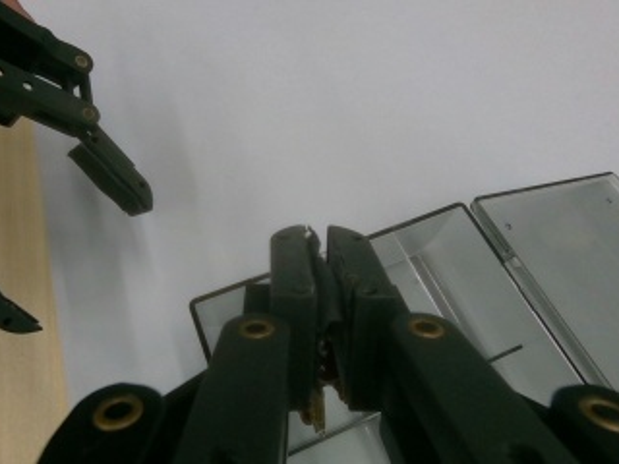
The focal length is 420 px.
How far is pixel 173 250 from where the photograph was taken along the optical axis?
213 mm

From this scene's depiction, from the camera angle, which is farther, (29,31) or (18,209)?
(18,209)

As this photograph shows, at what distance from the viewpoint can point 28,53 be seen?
16.6 centimetres

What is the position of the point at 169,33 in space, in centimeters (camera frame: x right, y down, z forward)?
(-9.8, -13.8, 28.4)

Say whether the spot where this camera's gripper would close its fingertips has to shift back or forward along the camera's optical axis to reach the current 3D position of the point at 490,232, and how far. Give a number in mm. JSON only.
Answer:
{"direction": "forward", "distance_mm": 70}

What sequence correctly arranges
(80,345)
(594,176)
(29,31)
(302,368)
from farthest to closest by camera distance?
1. (594,176)
2. (80,345)
3. (29,31)
4. (302,368)

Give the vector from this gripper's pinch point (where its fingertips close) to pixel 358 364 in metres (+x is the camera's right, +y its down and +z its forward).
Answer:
(0.009, 0.018, -0.035)

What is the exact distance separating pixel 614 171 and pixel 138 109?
289 millimetres

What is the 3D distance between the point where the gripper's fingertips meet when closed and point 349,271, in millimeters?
27

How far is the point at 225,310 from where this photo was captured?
0.161m

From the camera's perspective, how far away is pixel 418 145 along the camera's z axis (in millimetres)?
259

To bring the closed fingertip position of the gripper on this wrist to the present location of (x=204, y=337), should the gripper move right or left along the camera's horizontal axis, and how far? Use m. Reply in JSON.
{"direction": "left", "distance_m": 0.039}

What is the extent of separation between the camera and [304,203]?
233 mm

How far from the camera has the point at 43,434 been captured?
0.181 meters

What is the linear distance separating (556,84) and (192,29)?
249mm

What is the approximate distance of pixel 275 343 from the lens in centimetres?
6.6

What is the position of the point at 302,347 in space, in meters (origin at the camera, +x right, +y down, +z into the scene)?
(-0.001, 0.022, 0.079)

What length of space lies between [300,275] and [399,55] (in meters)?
0.251

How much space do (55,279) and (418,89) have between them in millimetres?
243

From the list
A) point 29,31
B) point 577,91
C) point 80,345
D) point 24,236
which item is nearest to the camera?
point 29,31

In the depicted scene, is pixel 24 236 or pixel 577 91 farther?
pixel 577 91

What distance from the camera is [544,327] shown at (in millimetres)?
167

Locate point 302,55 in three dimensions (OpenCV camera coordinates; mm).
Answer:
(-5, -120, 285)

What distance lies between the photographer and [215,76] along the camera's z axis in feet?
0.885

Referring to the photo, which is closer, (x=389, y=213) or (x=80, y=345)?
(x=80, y=345)

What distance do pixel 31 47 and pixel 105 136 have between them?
0.045 metres

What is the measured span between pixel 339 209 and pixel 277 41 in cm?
13.7
